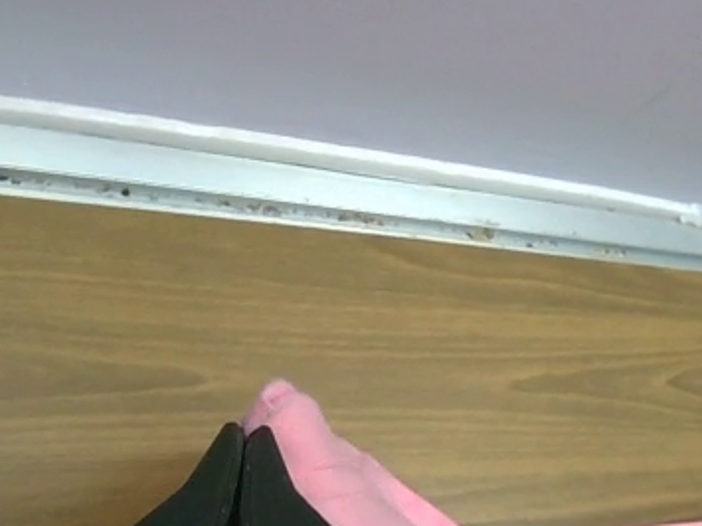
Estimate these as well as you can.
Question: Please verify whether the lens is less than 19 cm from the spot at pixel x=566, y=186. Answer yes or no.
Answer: no

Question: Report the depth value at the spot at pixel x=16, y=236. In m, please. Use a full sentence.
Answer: Along the camera's viewing axis, the spot at pixel x=16, y=236 is 0.294 m out.

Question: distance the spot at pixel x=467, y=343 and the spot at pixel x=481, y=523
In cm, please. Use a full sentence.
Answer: The segment joining the spot at pixel x=467, y=343 and the spot at pixel x=481, y=523 has a length of 8.2 cm.

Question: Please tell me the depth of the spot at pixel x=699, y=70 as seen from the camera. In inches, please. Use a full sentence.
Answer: The z-distance from the camera to the spot at pixel x=699, y=70 is 14.1 in.

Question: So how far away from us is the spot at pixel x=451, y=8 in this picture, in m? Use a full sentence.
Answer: The spot at pixel x=451, y=8 is at a depth of 0.305 m.

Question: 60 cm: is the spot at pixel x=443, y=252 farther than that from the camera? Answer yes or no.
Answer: no

